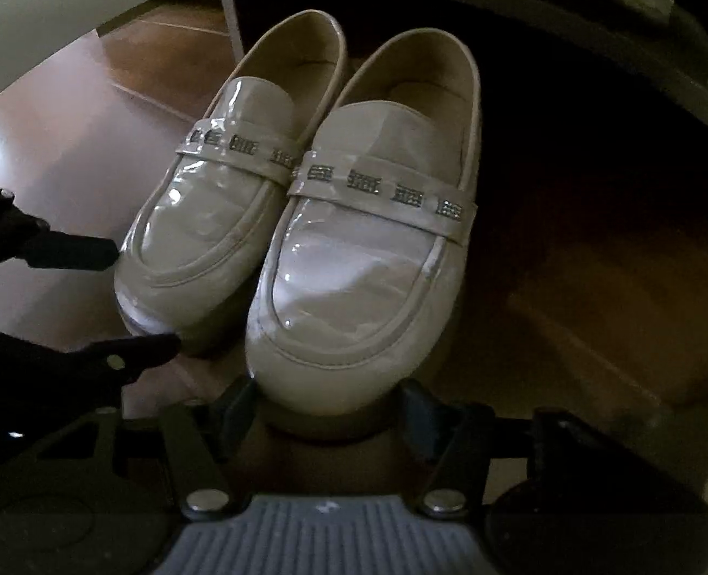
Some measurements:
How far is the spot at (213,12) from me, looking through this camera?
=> About 0.442 meters
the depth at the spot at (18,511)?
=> About 0.039 meters
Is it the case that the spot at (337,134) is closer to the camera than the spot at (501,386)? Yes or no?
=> Yes
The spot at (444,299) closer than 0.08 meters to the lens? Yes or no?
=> No
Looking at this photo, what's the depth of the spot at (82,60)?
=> About 0.409 meters
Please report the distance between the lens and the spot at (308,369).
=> About 0.126 meters
